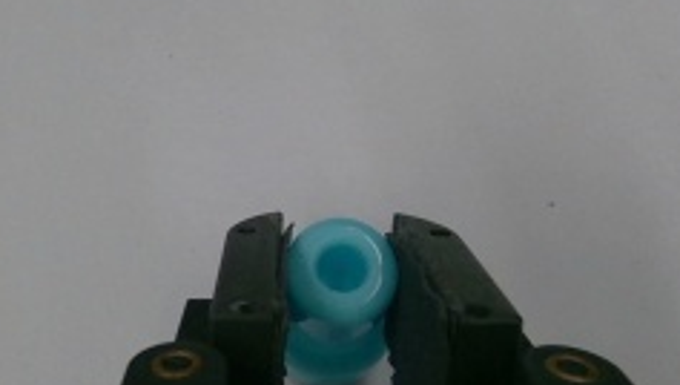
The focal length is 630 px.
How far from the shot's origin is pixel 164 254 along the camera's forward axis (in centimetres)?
13.5

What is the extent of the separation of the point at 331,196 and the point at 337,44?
0.04m

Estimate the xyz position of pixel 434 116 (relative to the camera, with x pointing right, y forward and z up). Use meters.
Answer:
(0.022, 0.152, 0.018)

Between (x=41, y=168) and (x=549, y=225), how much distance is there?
118 mm

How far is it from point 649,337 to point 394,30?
0.09 m

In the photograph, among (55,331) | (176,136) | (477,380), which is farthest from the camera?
(176,136)

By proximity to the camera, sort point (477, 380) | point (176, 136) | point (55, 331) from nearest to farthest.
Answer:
point (477, 380) < point (55, 331) < point (176, 136)

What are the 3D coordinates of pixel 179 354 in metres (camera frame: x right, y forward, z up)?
(-0.017, 0.065, -0.017)

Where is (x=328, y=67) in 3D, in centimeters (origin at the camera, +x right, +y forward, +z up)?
(-0.3, 15.8, 3.1)

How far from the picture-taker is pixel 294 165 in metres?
0.15

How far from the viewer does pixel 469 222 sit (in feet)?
0.46

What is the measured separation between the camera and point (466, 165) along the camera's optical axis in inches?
5.76

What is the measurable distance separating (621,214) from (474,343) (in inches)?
3.42

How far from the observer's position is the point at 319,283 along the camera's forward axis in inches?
3.00

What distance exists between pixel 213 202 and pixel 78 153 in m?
0.04

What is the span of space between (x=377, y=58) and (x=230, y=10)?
0.04 metres

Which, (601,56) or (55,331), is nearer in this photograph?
(55,331)

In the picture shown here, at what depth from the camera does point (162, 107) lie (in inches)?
6.01

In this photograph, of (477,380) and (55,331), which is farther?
(55,331)

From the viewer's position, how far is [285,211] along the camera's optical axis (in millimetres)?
141

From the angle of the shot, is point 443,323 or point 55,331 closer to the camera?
point 443,323

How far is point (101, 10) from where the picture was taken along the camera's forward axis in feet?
0.55

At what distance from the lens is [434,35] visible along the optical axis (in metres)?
0.16
